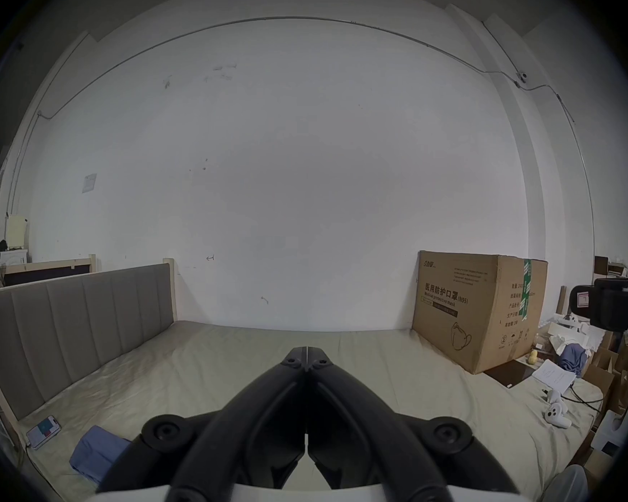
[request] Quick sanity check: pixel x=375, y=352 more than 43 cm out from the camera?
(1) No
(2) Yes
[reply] 2
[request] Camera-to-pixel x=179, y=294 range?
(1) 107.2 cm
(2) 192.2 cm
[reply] 1
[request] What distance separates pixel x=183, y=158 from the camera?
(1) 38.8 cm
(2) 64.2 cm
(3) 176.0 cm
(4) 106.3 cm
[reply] 4
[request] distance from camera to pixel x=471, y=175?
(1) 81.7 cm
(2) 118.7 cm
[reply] 2
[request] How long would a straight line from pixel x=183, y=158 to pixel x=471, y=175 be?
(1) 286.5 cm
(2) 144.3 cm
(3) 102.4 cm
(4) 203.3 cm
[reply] 4
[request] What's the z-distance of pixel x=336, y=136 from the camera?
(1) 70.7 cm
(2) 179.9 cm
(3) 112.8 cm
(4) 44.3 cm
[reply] 3
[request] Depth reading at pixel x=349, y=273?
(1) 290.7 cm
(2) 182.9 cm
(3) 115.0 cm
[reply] 3
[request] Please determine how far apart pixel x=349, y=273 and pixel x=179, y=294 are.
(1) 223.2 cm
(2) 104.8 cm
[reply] 2
